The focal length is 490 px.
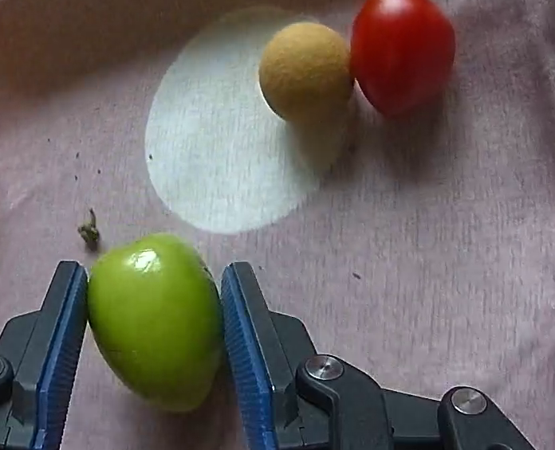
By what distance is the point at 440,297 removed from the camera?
0.113 meters

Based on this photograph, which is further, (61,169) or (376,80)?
(61,169)

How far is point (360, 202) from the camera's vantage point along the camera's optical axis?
125mm

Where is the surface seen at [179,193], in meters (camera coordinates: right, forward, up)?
(-0.029, 0.144, 0.009)

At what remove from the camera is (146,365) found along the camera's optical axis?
0.104 m

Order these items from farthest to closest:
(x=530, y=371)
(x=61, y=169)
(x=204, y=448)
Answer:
(x=61, y=169) > (x=204, y=448) > (x=530, y=371)

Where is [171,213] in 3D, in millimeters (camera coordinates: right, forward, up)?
(-31, 144, 3)

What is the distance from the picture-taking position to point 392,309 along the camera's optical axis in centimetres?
11.7

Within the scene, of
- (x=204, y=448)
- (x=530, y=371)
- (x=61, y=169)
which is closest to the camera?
(x=530, y=371)

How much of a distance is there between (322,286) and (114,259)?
5.2 centimetres

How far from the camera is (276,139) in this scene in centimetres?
13.6

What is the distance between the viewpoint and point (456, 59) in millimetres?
117

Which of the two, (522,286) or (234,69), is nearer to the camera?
(522,286)

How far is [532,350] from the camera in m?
0.098

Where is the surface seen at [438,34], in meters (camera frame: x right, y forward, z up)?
(0.039, 0.103, 0.041)

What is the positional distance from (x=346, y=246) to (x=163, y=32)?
9.3 centimetres

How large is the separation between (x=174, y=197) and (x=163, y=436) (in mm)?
72

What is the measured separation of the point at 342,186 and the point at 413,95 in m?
0.030

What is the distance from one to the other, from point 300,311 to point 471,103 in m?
0.068

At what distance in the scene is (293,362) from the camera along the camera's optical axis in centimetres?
8.9

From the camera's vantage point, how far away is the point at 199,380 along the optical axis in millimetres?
111

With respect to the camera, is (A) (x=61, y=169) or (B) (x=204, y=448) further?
(A) (x=61, y=169)

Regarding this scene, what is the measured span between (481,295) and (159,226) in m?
0.092
